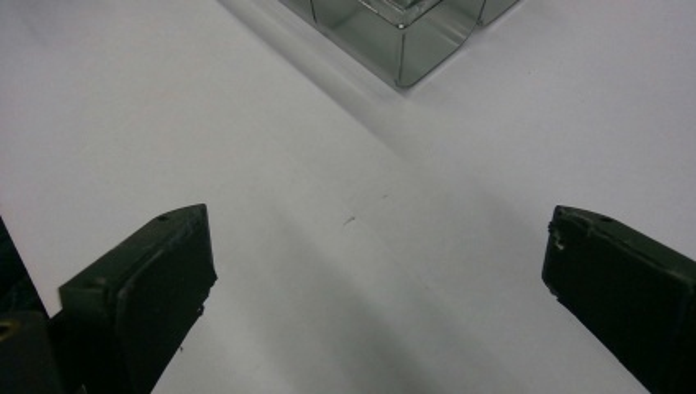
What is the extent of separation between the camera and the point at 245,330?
0.140 m

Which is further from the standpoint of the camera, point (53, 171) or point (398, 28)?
point (53, 171)

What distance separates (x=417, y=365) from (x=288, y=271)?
0.062m

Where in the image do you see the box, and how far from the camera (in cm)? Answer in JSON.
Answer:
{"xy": [402, 40], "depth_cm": 14.6}

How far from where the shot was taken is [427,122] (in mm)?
174

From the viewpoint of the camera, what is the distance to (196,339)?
0.457ft

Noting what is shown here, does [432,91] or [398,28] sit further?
[432,91]

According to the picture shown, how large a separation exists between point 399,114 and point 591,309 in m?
0.122

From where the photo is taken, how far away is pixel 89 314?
2.19 inches

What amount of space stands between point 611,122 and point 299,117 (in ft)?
0.491

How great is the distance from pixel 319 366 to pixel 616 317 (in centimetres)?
9.8

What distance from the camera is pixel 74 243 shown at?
15.9 cm

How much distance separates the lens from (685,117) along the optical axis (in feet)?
0.542

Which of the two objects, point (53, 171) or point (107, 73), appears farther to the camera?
point (107, 73)

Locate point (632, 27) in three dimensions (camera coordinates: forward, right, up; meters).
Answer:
(0.189, 0.153, 0.091)

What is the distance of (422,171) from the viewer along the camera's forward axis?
16.3 cm

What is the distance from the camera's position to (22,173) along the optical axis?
17.7cm

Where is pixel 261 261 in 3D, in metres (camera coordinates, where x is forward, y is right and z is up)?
(0.151, -0.036, -0.027)
